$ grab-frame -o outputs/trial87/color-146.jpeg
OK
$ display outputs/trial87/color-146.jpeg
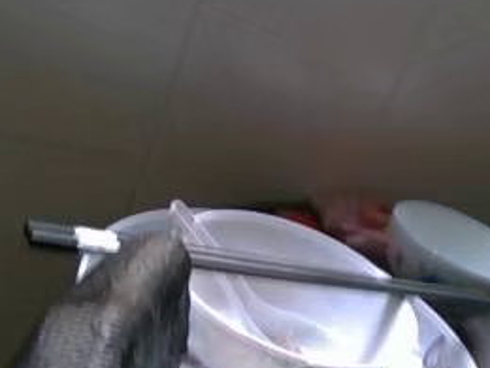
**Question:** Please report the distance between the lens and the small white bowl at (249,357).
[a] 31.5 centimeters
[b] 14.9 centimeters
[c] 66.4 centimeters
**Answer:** a

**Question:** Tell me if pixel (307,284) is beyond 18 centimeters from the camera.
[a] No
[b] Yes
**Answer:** b

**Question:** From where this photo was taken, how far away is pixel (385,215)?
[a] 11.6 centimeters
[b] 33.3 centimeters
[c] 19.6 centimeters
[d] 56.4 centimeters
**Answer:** d

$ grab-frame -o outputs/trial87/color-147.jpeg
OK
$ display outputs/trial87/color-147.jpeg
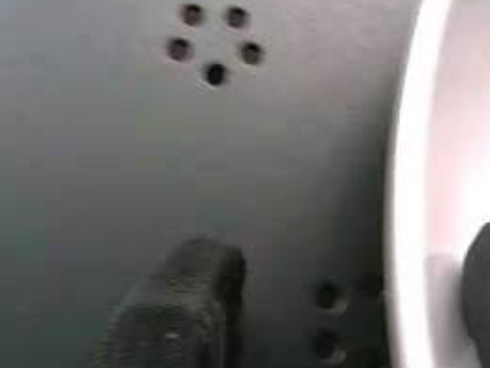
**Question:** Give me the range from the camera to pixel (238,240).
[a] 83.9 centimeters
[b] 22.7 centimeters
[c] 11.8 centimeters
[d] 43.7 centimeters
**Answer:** c

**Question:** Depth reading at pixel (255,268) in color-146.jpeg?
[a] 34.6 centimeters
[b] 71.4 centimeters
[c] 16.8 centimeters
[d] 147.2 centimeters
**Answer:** a

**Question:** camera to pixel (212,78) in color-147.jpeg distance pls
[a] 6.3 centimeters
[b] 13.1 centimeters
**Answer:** b

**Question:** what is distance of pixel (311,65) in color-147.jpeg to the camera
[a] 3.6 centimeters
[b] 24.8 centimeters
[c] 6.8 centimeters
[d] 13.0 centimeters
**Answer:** d

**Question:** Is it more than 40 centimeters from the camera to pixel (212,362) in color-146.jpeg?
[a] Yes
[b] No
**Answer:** b

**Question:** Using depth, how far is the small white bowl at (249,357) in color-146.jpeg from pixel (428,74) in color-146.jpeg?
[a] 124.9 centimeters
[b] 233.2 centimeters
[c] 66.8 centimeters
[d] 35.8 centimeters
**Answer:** d

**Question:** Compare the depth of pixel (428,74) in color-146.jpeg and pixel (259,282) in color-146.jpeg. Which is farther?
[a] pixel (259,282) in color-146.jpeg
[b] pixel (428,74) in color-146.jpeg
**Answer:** b

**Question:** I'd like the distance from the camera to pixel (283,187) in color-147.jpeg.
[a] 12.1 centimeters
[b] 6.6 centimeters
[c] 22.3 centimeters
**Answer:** a

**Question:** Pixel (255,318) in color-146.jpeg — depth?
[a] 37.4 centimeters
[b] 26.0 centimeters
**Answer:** a

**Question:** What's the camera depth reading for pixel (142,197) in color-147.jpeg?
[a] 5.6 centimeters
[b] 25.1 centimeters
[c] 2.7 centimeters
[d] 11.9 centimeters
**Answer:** d

